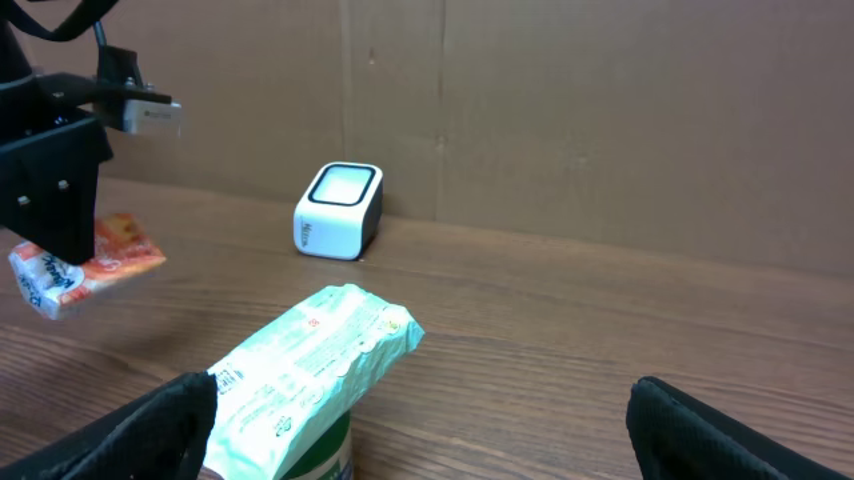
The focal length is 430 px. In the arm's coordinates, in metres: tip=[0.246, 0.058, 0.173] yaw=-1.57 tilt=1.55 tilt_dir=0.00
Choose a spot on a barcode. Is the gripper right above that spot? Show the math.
Barcode: at (230, 375)
Spot straight below the gripper: below the picture
Gap right in the picture ≈ -0.088 m
Gap up in the picture ≈ 0.080 m
Picture right, in the arm's axes = (cos(yaw), sin(yaw)) = (cos(-1.57), sin(-1.57)) = (0.001, -1.000)
Picture up, in the arm's axes = (-sin(yaw), cos(yaw)) = (1.000, 0.001)
Move = gap right × picture right + gap up × picture up = -0.088 × (0.001, -1.000) + 0.080 × (1.000, 0.001) = (0.080, 0.088) m
Goal = tip + move = (0.246, 0.058) + (0.080, 0.088) = (0.326, 0.146) m
Distance to move = √(0.080² + 0.088²) = 0.119 m
Lined up (within 0.02 m)? 0.119 ≥ 0.02, so no
